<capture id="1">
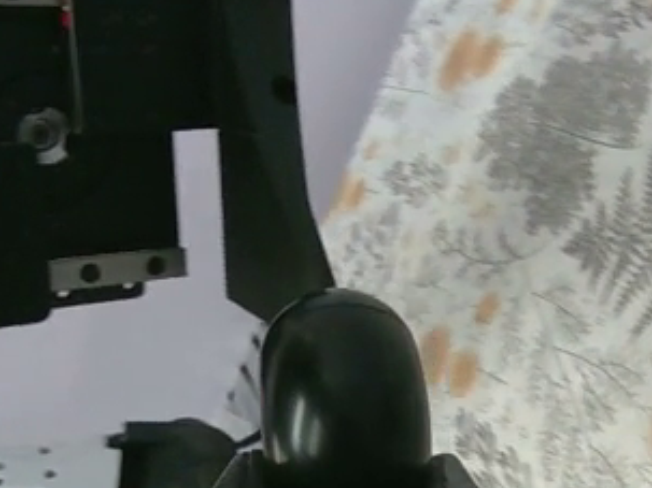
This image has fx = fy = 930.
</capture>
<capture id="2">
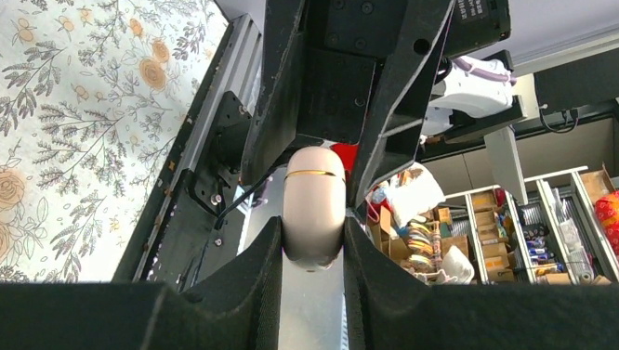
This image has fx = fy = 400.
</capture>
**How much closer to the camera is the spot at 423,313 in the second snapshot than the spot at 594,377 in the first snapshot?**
37.5 cm

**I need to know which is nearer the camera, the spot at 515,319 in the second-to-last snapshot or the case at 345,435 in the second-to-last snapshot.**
The case at 345,435 in the second-to-last snapshot

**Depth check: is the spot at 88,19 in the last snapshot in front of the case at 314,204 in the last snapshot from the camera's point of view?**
No

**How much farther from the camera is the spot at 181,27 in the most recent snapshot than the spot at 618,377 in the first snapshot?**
14.8 cm

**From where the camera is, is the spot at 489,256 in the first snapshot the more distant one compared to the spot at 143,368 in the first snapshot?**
No

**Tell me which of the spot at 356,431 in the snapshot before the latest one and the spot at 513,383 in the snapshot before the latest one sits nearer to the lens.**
The spot at 356,431 in the snapshot before the latest one

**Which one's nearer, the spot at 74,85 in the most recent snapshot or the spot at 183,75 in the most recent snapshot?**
The spot at 74,85 in the most recent snapshot

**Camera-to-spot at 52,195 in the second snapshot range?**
33.5 cm

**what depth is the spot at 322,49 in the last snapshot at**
21.4 cm

